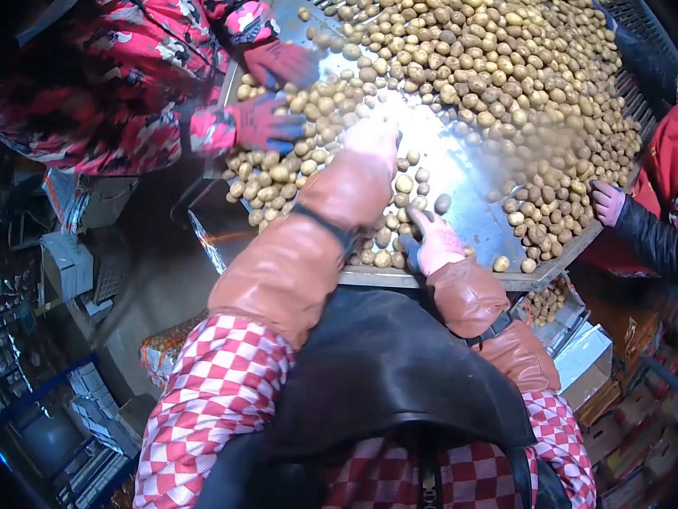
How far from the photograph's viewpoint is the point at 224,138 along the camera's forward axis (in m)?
0.410

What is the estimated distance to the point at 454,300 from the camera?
0.342 metres

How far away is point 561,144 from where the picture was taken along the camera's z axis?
353mm

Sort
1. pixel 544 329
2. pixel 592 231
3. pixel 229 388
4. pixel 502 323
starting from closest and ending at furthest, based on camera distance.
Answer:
pixel 229 388 → pixel 502 323 → pixel 592 231 → pixel 544 329

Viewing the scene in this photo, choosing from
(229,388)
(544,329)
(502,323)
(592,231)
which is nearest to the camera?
(229,388)

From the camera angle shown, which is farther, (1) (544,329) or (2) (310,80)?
(1) (544,329)

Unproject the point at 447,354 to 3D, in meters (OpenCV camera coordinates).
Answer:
(0.102, 0.096, 0.220)

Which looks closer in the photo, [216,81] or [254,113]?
[254,113]

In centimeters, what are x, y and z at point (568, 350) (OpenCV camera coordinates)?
(74.5, 31.6, 55.7)

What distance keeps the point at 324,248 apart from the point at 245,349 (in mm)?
145

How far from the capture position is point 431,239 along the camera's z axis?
0.400 metres

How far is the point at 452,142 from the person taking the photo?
18.03 inches

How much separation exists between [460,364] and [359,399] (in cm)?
10.3

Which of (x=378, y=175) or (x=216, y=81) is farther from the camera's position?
(x=216, y=81)

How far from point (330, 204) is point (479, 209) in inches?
13.43

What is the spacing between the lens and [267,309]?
248mm

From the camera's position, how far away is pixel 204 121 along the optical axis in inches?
14.49

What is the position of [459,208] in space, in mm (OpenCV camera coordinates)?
(248, -94, 491)

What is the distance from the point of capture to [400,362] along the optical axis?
20.8cm

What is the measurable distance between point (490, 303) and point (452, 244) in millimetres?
122

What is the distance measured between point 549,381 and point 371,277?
35.7 centimetres

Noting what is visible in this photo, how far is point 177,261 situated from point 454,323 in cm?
156.7

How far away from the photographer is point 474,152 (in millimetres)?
447
